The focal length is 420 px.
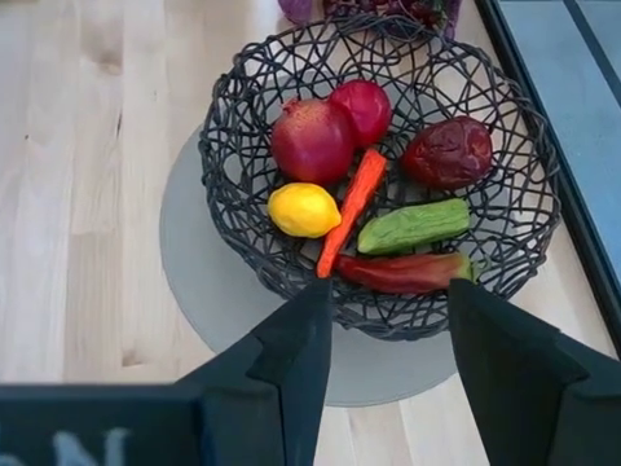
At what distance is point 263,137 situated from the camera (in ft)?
1.422

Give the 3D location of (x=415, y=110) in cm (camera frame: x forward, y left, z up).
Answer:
(47.7, -12.3, 14.2)

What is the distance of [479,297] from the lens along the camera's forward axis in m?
0.089

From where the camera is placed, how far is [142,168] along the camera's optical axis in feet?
1.446

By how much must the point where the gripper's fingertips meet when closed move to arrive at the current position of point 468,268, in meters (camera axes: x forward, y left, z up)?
(0.262, -0.125, -0.014)

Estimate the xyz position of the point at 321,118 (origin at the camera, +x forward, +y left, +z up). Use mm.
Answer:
(382, -11, 105)

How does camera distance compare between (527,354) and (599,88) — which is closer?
(527,354)

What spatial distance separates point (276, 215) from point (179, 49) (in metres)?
0.265

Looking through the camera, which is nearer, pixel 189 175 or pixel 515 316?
pixel 515 316

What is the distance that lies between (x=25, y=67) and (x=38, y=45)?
0.109 ft

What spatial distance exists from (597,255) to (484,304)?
17.95 inches

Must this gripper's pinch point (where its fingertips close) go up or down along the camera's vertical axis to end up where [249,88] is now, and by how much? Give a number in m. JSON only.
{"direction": "up", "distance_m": 0.152}

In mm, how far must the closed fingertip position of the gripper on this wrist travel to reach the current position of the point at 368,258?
298

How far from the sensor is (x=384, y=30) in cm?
42.7

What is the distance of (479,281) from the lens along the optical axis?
1.232ft

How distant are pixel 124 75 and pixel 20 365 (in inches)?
12.32

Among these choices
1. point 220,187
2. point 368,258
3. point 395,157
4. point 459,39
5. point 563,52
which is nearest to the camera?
point 220,187

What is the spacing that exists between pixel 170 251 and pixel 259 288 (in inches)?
3.62

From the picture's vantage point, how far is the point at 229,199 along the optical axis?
0.348 m

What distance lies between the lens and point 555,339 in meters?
0.068

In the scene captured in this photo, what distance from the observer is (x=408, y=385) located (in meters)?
0.381

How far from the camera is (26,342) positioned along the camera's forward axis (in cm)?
37.0

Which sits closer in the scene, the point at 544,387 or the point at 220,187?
the point at 544,387

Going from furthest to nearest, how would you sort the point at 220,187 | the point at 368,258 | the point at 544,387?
the point at 368,258 > the point at 220,187 > the point at 544,387

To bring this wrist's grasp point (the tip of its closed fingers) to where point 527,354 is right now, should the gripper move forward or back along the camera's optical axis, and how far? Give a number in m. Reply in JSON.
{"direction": "back", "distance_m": 0.044}

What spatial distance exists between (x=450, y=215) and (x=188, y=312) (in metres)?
0.266

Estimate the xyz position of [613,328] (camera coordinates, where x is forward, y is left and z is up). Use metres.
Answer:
(0.413, -0.319, -0.100)
